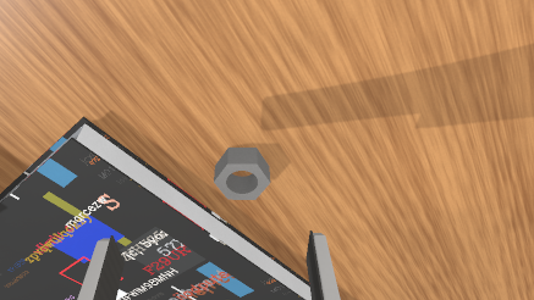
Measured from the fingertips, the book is 0.09 m away.
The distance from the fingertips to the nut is 0.05 m.
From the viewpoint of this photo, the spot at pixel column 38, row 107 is 0.15 m away.
